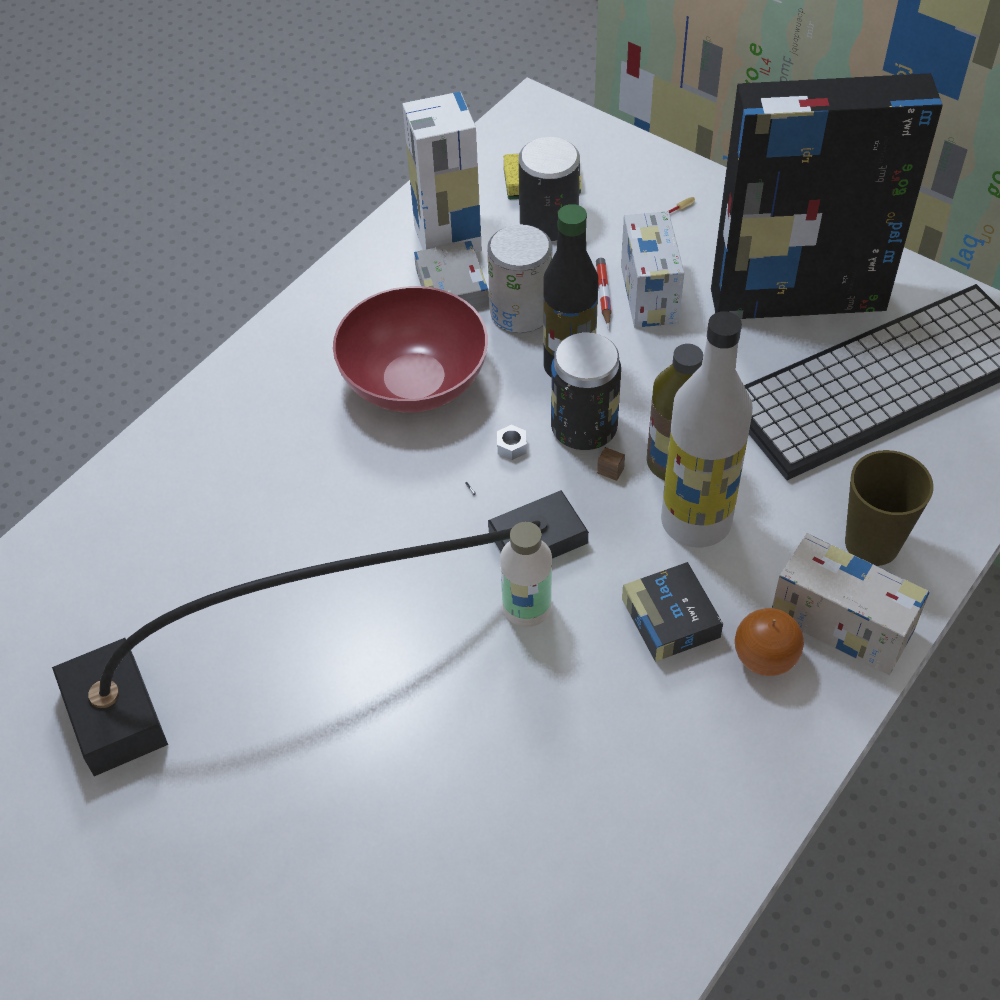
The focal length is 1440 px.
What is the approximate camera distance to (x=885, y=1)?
1781mm

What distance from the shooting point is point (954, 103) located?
71.60 inches

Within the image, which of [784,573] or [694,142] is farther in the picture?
[694,142]

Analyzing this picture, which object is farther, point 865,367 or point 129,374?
point 129,374

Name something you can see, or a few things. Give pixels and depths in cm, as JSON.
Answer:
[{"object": "marker", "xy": [604, 290], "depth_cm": 172.8}, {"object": "box", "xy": [443, 171], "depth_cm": 167.2}]

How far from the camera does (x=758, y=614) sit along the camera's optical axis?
140.3 centimetres

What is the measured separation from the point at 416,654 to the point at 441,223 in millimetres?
564

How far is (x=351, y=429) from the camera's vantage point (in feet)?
5.335

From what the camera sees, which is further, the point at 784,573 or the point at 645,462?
the point at 645,462

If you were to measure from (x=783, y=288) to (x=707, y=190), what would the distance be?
0.238 m

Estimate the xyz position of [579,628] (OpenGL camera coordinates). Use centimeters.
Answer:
(8.1, -13.0, -146.4)

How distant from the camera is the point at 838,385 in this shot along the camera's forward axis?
1624 mm

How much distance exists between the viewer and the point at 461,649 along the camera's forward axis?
1453 millimetres

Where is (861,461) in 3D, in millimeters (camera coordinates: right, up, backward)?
(362, 39, -1447)

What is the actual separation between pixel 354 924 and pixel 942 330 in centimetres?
94.2

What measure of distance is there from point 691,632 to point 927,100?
0.595 metres

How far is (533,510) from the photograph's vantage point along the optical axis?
4.994ft

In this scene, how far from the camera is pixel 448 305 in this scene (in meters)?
1.672
